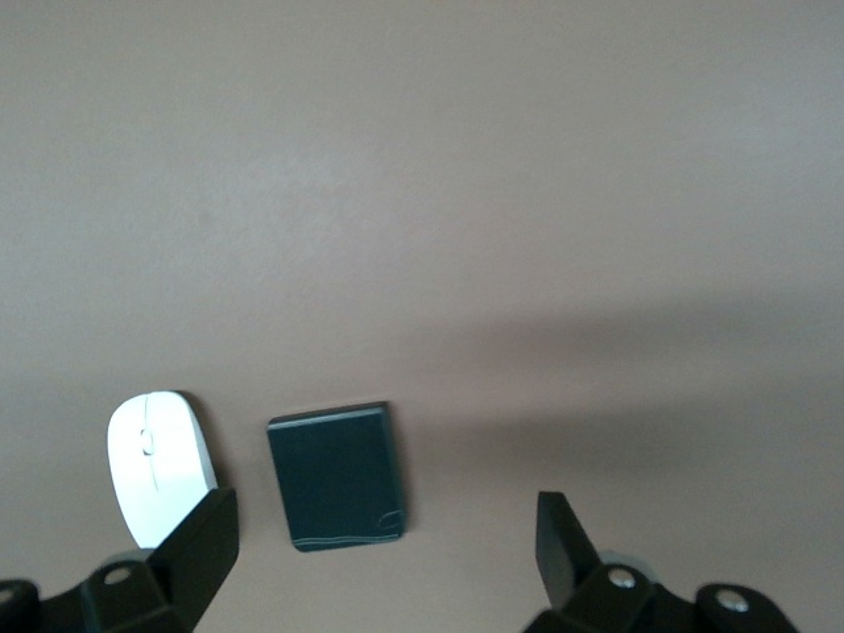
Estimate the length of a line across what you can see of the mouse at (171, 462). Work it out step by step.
True size ≈ 5.6 cm
Edge pixels: (113, 482), (207, 451)
Size in the image = √((207 − 113)² + (482 − 451)²) = 99 px
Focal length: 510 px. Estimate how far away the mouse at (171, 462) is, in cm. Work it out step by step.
Distance from the camera = focal length × true size / size in the image = 510 × 5.6 / 99 = 28.8 cm
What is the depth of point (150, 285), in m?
0.311
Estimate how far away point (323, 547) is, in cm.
30.6
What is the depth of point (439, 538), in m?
0.317
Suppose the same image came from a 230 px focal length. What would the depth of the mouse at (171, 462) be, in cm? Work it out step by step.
Distance from the camera = focal length × true size / size in the image = 230 × 5.6 / 99 = 13.0 cm
